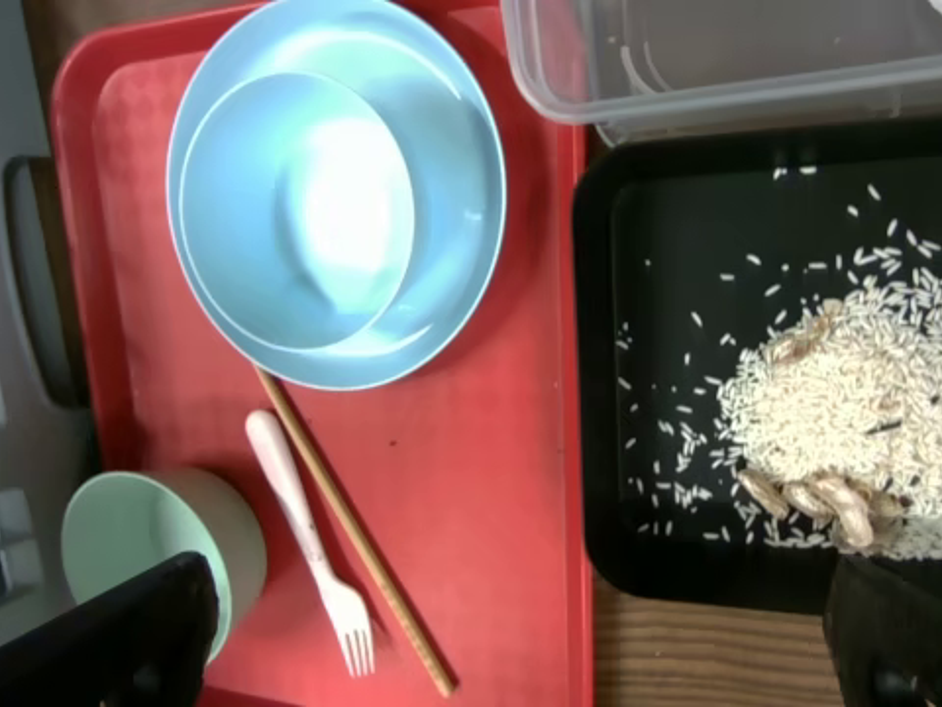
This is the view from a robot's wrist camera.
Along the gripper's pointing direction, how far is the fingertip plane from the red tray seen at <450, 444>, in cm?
20.6 cm

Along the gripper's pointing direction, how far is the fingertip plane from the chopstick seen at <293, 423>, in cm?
22.7 cm

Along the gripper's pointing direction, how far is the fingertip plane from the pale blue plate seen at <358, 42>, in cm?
25.2 cm

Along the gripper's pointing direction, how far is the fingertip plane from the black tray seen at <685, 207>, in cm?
20.4 cm

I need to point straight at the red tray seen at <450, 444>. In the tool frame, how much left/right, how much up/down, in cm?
3.7 cm to the left, 10.8 cm down

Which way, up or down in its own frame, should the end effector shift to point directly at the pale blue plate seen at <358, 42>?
up

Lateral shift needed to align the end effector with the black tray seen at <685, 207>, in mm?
70 mm to the right

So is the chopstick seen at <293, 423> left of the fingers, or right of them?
left

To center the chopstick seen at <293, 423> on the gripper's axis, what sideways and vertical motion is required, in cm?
12.5 cm to the left, 10.8 cm down

